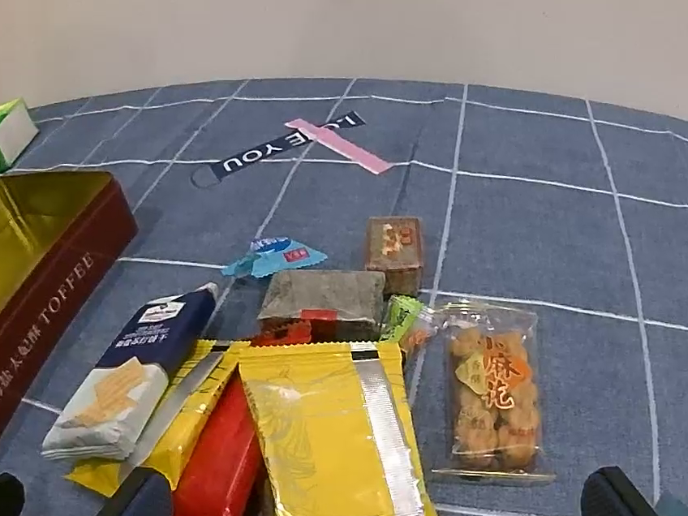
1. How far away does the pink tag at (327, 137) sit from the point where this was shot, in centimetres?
~40.6 cm
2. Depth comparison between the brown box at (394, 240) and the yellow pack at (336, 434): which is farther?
the brown box
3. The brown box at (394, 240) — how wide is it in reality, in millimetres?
~32 mm
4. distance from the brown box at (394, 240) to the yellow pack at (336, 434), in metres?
~0.134 m
